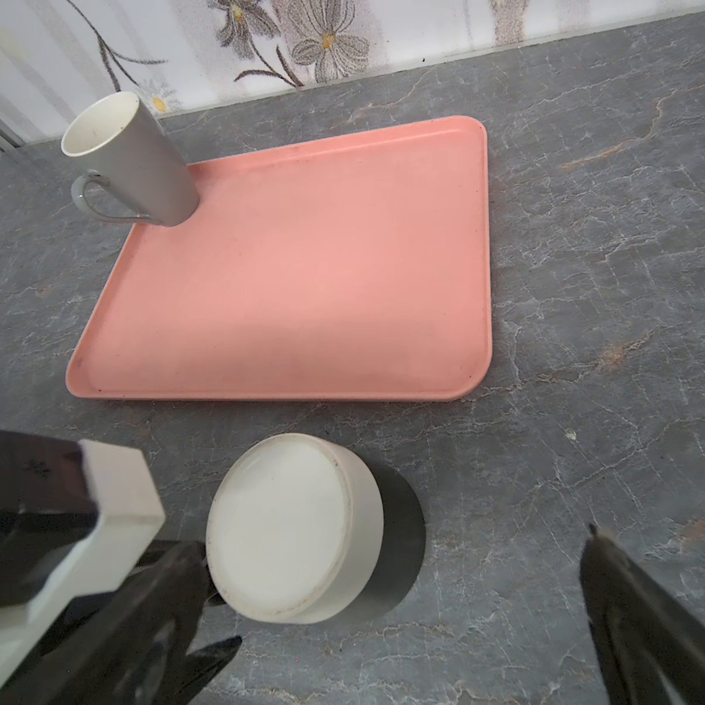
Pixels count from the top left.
What is the 3D position of the mug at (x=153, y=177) relative to the camera, given as x, y, z in inches with axes x right, y down, z forward?
(-8.9, -5.7, 14.9)
